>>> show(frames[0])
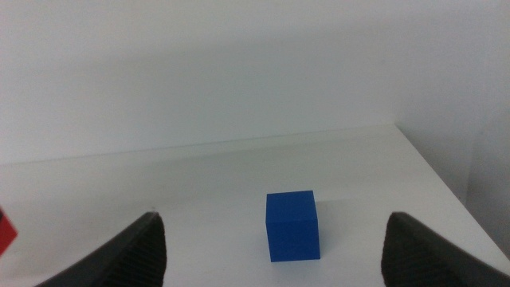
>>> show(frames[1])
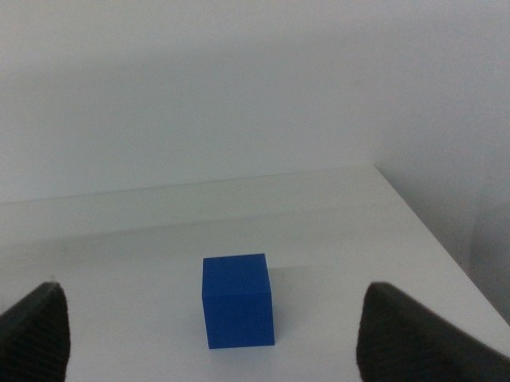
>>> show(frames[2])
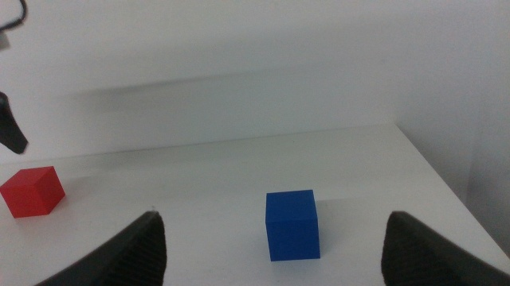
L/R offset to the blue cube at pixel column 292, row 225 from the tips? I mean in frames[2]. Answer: Around 2.8 centimeters right.
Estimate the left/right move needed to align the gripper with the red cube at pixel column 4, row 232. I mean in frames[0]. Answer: For the red cube at pixel column 4, row 232: 25.2 centimeters left.
